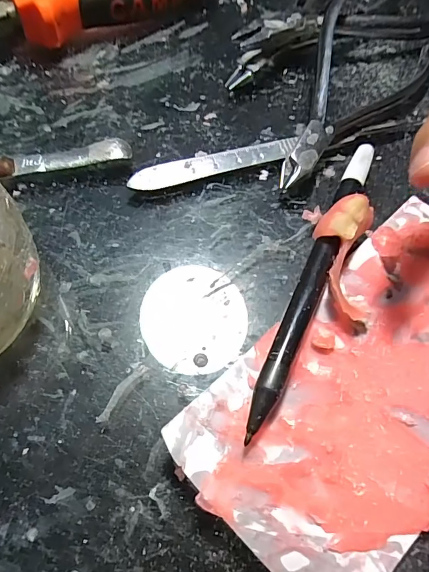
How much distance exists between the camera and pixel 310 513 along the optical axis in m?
0.115

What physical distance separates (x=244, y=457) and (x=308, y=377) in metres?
0.036

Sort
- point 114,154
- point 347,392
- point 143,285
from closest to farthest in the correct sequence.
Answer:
point 347,392, point 143,285, point 114,154

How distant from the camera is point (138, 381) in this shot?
0.134 metres

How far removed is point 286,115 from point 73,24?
0.377 ft

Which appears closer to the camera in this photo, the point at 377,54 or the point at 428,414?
the point at 428,414

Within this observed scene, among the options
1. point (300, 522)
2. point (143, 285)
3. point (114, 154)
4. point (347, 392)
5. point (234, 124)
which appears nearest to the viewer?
point (300, 522)

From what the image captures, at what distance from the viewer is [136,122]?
202 millimetres

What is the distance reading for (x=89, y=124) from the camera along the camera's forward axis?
199 millimetres

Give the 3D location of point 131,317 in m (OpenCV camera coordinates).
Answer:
(-0.032, 0.013, 0.151)

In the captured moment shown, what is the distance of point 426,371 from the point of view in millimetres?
141

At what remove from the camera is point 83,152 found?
18.1 centimetres

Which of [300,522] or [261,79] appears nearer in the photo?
[300,522]

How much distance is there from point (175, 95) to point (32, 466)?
0.179 m

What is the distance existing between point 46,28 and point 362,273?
0.188m

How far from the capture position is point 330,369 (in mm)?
140

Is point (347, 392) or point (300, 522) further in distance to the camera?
point (347, 392)

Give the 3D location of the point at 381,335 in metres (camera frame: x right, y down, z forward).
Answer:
(0.059, 0.019, 0.147)

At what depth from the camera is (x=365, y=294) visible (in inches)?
6.16

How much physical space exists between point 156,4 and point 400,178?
5.93 inches

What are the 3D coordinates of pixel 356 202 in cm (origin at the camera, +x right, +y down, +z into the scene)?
(5.3, -2.9, 16.1)

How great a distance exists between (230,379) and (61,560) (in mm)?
76

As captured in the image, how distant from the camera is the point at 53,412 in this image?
5.16 inches
